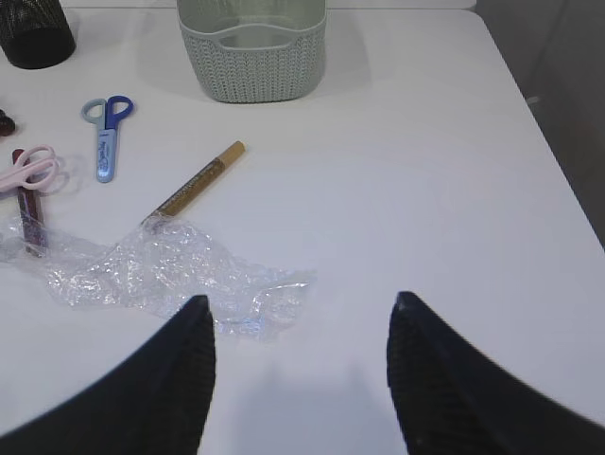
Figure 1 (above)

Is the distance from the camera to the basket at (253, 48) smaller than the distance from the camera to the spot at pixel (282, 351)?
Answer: No.
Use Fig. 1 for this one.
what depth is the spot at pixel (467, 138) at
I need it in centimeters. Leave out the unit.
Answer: 49.6
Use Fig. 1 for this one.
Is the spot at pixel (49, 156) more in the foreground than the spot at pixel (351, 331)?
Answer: No.
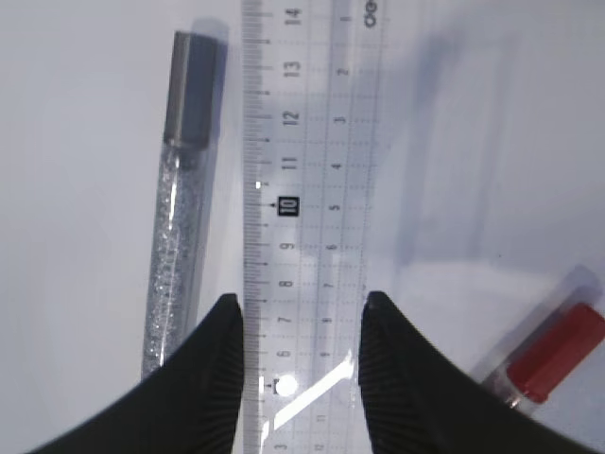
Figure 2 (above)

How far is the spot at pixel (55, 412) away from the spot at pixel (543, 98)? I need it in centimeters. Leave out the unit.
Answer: 22.5
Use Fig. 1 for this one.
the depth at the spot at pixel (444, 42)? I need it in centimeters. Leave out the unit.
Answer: 60.5
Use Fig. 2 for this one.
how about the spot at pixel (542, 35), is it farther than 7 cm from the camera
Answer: Yes.
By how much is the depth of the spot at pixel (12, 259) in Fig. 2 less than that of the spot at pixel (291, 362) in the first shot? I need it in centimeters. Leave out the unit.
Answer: 15.9
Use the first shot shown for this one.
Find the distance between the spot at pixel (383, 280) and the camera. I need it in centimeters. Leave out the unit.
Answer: 38.7
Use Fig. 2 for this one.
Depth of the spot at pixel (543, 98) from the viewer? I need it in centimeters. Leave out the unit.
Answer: 12.9
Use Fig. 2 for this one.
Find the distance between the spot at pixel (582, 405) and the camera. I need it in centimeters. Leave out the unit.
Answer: 15.6
